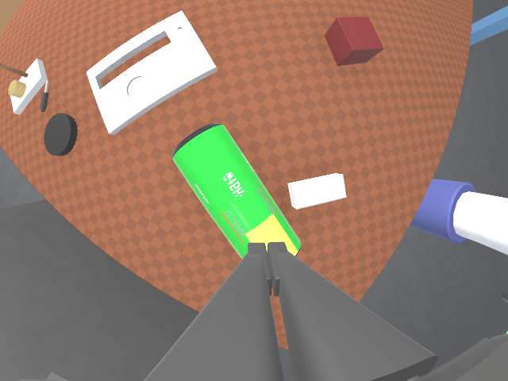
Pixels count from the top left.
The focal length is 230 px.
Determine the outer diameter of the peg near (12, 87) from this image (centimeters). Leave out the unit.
2

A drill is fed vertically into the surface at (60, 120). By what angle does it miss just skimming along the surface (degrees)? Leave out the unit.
90

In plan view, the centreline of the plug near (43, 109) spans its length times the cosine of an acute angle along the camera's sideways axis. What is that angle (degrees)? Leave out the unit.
90

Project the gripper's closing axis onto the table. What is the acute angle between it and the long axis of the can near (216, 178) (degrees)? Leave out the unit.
57

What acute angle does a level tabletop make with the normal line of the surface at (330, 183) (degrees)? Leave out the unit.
90

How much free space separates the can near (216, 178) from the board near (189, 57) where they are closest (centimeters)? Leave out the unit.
6

